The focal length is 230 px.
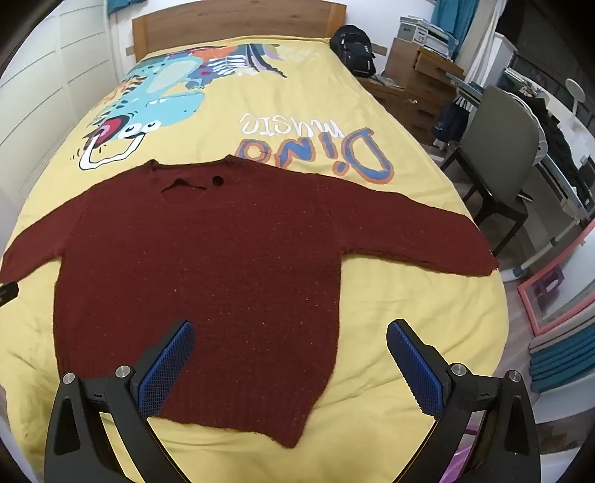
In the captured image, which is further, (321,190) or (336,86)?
(336,86)

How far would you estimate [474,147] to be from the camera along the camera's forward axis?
75.6 centimetres

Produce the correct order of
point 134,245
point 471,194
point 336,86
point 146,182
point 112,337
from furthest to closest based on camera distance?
point 471,194, point 336,86, point 146,182, point 134,245, point 112,337

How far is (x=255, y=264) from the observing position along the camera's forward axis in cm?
31.7

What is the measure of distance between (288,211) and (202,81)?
86.8 centimetres

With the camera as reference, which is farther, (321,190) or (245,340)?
(321,190)

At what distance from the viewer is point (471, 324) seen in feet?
0.982

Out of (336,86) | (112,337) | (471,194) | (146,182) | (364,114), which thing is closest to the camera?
(112,337)

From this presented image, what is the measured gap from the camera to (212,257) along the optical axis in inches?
12.37

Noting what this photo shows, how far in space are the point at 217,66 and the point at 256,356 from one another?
1.306 meters

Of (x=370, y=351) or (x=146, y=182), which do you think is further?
(x=146, y=182)

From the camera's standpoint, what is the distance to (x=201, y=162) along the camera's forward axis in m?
0.410

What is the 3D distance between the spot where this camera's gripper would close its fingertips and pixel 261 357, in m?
0.162

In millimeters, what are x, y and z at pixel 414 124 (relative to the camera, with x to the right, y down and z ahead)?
(1006, -1075, 1497)

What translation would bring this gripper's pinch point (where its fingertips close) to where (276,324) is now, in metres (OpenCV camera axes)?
(-0.024, 0.054, 0.150)

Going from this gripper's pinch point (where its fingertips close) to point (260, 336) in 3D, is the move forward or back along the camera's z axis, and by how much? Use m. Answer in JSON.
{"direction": "forward", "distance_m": 0.141}

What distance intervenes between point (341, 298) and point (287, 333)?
0.303 ft

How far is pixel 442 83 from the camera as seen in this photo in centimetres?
110.5

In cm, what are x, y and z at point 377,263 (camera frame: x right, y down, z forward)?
(13.2, 1.6, 34.7)

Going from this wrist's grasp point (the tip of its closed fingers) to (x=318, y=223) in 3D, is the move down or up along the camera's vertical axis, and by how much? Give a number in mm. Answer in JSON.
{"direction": "up", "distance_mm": 85}

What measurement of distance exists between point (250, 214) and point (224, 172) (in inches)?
4.60

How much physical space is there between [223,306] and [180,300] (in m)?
0.062

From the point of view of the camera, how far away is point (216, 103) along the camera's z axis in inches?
23.18

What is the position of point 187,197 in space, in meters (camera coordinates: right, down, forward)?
(-0.184, -0.097, 0.358)

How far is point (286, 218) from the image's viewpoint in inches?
14.09

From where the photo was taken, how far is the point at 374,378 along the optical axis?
26.2cm

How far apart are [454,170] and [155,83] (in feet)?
6.504
